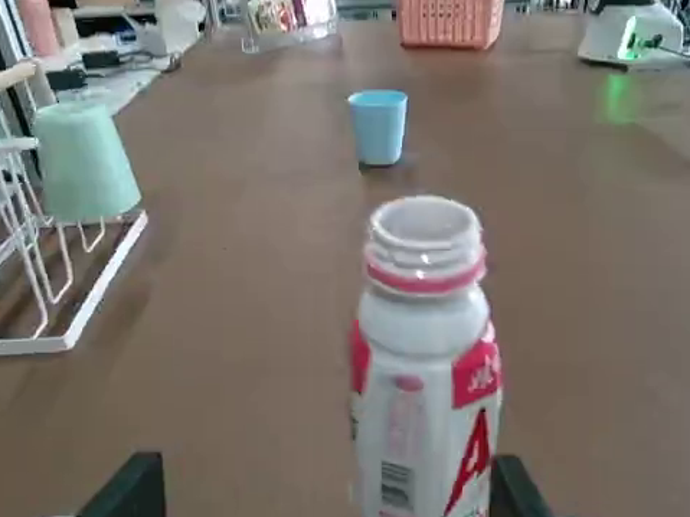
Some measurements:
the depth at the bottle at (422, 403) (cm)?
19.1 cm
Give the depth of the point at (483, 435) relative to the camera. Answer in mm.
212 mm
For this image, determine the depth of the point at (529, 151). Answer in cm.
76.3 cm
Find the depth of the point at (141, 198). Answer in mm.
702 mm
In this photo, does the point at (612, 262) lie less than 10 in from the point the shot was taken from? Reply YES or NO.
NO
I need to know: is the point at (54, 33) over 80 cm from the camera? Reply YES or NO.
YES
